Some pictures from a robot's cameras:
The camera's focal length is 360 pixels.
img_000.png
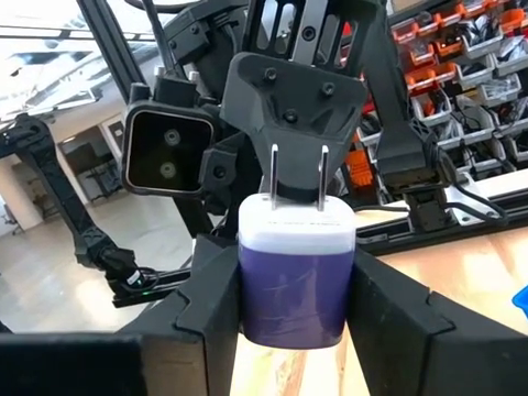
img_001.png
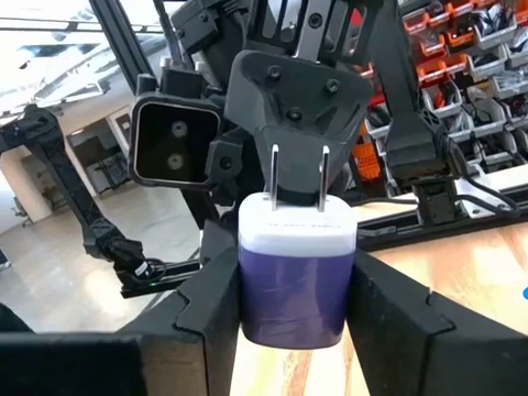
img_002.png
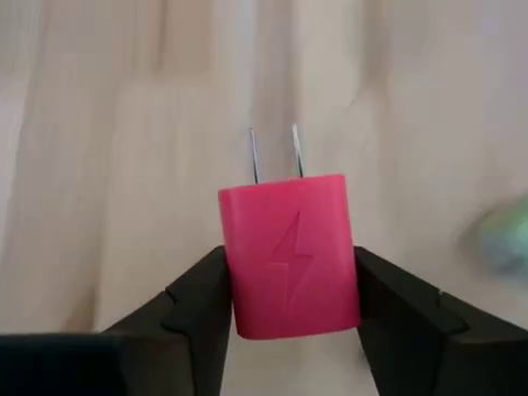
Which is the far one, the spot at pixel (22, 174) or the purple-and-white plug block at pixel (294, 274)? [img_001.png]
It would be the spot at pixel (22, 174).
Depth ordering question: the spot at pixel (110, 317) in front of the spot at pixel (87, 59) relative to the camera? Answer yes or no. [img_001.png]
Yes.
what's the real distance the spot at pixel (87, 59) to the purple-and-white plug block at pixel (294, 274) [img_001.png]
approx 202 inches
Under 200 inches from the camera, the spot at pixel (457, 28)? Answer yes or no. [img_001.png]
Yes.
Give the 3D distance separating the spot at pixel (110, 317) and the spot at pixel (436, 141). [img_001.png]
Looks like 105 inches.
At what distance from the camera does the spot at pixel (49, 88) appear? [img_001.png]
I'd estimate 170 inches.
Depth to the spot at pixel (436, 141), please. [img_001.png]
Its depth is about 18 inches.
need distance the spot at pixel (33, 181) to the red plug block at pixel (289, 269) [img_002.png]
~6 inches
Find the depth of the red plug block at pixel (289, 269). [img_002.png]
About 3 inches.
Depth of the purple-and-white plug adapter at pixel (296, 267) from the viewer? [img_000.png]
It's 3 inches away.
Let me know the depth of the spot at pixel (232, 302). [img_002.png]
About 4 inches from the camera.
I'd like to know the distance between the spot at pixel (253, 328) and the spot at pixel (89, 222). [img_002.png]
Estimated: 5 inches.
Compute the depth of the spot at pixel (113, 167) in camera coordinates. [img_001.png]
186 inches, roughly.
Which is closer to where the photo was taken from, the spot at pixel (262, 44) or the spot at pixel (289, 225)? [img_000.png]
Going with the spot at pixel (289, 225).
